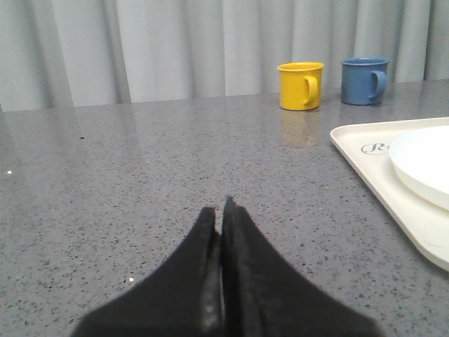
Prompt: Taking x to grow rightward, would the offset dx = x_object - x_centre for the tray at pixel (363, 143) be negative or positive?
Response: positive

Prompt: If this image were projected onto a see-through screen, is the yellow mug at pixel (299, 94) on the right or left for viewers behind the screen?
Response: left

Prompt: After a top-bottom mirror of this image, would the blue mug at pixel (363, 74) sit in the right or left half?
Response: right

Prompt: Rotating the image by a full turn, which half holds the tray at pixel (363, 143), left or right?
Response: right

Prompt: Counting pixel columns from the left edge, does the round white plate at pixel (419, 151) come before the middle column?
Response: no

